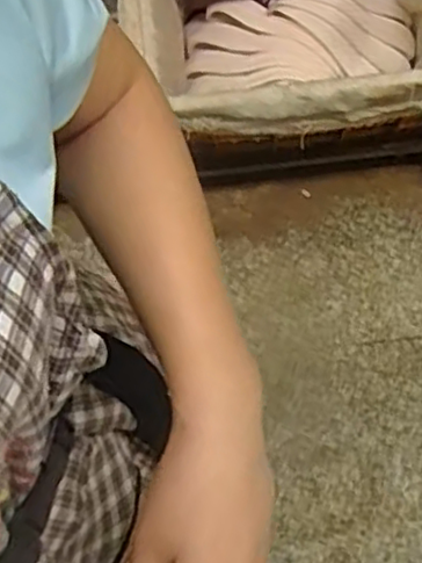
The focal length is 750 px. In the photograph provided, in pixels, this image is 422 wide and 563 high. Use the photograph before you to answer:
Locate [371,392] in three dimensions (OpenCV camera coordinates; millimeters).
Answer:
(290, 194, 1373)

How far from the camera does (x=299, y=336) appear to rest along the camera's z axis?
1430 mm

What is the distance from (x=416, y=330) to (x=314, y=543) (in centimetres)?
40.2

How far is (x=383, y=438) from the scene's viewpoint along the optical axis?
52.93 inches

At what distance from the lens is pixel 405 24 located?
4.109 feet

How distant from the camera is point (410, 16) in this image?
1235 millimetres

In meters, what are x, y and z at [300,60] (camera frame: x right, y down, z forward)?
(0.151, -0.369, 1.218)

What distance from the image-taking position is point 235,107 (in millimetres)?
1026

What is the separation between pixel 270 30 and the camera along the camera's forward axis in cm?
122.6

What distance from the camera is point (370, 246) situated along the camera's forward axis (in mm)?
1454

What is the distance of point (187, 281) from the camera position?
1.288 ft

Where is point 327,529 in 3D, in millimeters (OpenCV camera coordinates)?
(197, 401, 1311)

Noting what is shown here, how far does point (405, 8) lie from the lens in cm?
124.2
